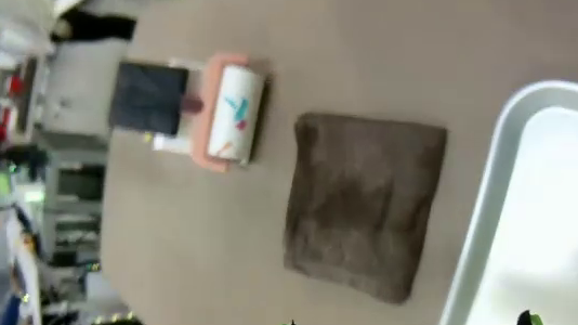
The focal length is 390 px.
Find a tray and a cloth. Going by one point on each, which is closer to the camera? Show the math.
Tray: at (574, 215), depth: about 26.3 cm
Cloth: at (363, 202), depth: about 36.6 cm
Comparison: 26.3 < 36.6
Closer: tray
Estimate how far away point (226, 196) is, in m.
0.503
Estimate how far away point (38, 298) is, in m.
1.676
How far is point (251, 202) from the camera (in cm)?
47.3
